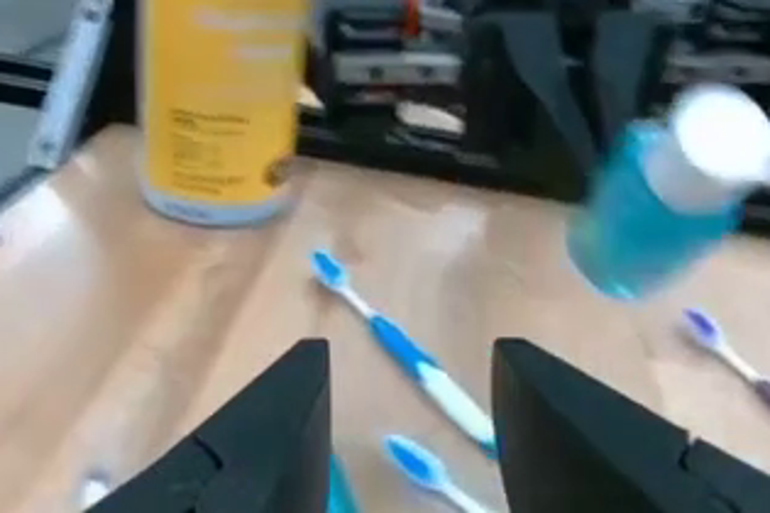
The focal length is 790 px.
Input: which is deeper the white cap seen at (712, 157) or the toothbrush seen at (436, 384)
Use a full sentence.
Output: Between the toothbrush seen at (436, 384) and the white cap seen at (712, 157), the one that lies farther from the camera is the toothbrush.
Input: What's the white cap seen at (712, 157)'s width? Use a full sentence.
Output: The estimated width of the white cap seen at (712, 157) is 1.1 inches.
